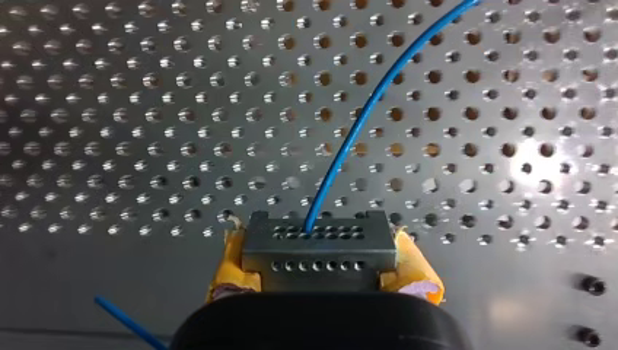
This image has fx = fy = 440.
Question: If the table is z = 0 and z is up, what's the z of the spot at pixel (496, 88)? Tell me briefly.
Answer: It's 0.0 cm up.

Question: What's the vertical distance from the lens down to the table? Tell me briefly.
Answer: The camera is at 25.1 cm.

